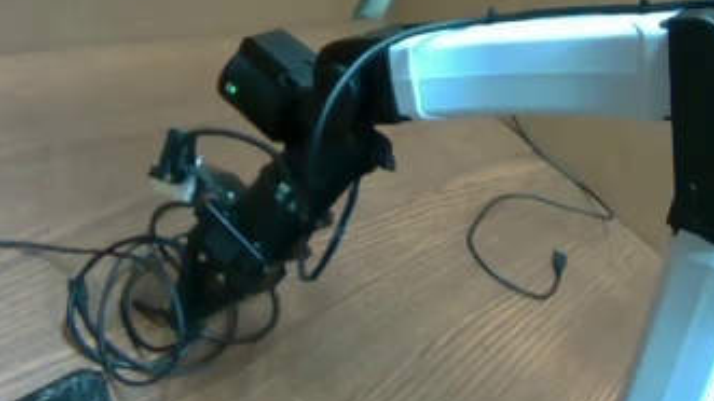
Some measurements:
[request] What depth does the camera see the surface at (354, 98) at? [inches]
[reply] 18.8 in
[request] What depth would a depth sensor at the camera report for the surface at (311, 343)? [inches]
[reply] 26.4 in
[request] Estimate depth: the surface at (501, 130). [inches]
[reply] 43.4 in
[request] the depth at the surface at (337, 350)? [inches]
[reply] 26.6 in
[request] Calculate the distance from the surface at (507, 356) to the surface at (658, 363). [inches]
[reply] 13.4 in
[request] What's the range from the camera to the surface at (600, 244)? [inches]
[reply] 38.0 in
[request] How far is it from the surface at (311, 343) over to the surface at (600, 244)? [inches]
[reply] 19.3 in
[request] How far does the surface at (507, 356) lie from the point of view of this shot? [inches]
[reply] 29.2 in
